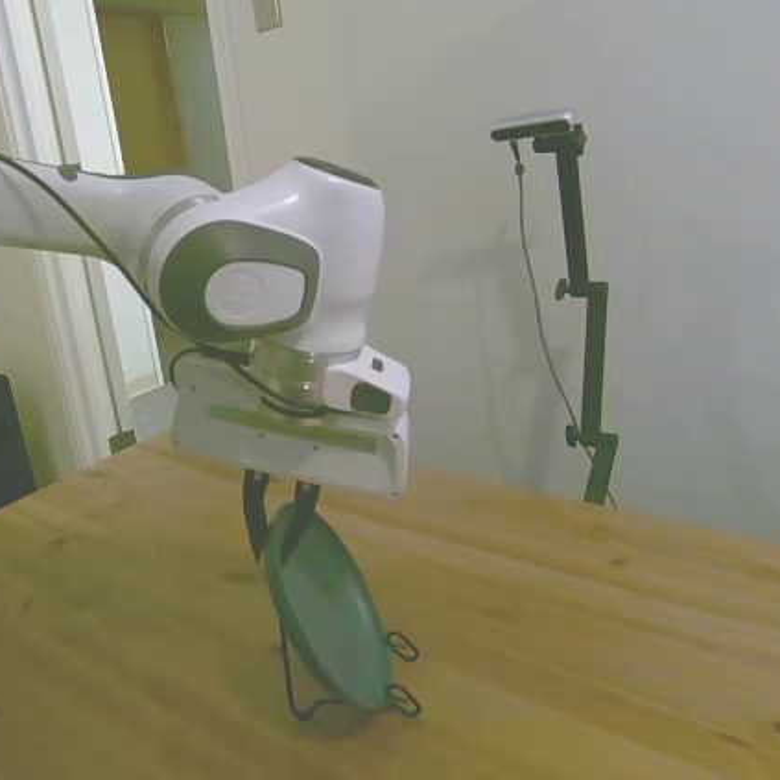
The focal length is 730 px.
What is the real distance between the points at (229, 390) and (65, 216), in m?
0.182
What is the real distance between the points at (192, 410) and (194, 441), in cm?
2.9
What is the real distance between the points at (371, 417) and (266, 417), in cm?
8.8
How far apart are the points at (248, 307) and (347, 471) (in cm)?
18.4
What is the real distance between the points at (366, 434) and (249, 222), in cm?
20.3
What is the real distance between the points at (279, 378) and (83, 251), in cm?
17.7
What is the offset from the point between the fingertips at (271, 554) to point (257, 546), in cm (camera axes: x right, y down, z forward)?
-1.2, -1.0, -1.3
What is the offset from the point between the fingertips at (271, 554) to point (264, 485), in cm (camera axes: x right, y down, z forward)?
-0.5, -6.8, -3.5
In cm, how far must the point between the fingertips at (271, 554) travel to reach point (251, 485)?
7.7
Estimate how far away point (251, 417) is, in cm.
59.3
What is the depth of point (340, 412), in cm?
56.3
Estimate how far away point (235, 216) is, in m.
0.476
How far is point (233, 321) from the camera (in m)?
0.480
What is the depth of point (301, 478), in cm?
60.9
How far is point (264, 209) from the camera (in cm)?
48.6
